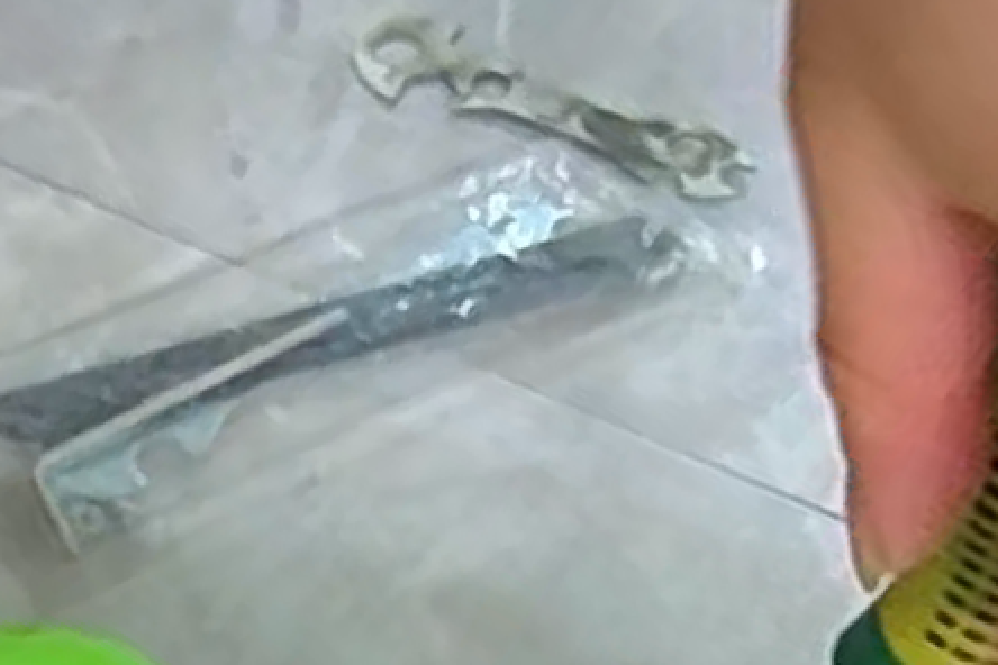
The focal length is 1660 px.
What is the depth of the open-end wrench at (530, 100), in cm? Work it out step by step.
Edges: (354, 46), (753, 172)
Real size across the view ≈ 13.0 cm
Apparent size = √((753 - 354)² + (172 - 46)²) = 418 px
Depth = focal length · real size / apparent size = 1660 · 13.0 / 418 = 51.6 cm
